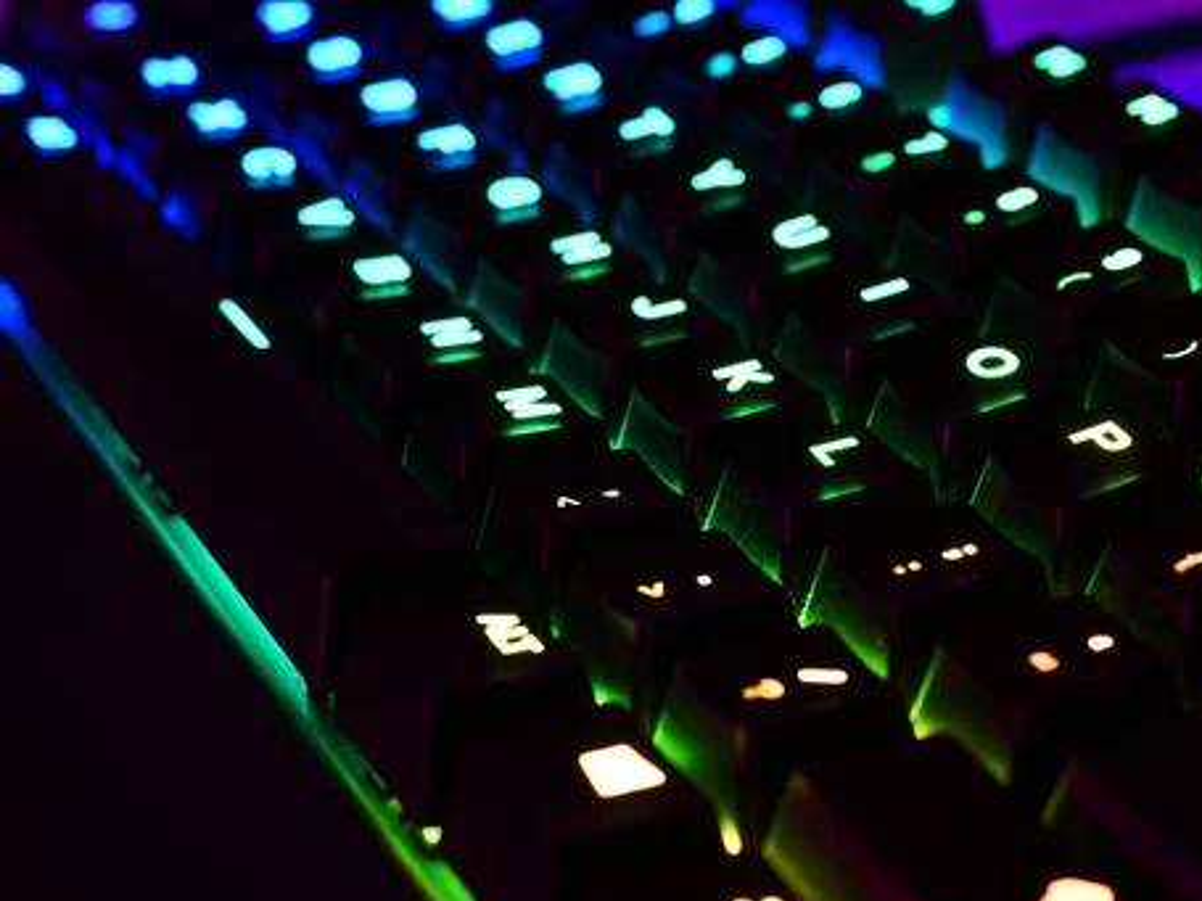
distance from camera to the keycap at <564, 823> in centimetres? Roughly 21.6 cm
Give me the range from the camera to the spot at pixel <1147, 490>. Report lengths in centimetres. Roughly 24.4 cm
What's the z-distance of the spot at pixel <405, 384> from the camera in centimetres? Roughly 26.8 cm
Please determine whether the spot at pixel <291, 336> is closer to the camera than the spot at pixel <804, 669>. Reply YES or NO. NO
